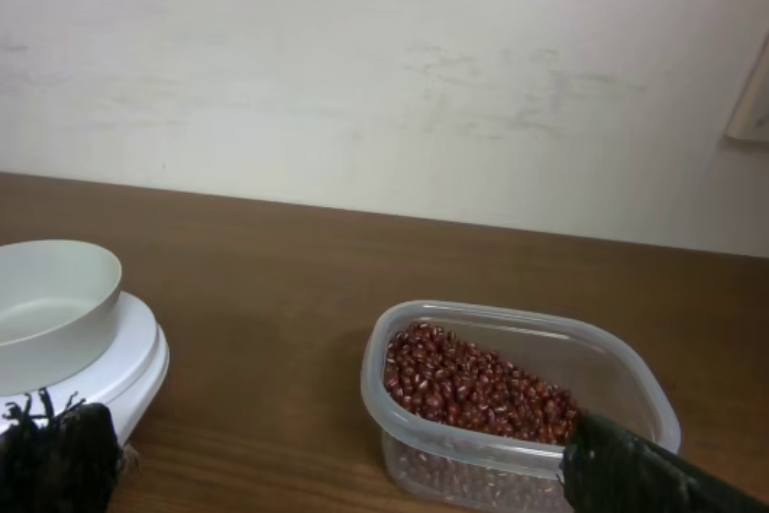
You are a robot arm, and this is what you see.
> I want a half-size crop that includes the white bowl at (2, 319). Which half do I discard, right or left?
right
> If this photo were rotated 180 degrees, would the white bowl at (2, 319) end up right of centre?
yes
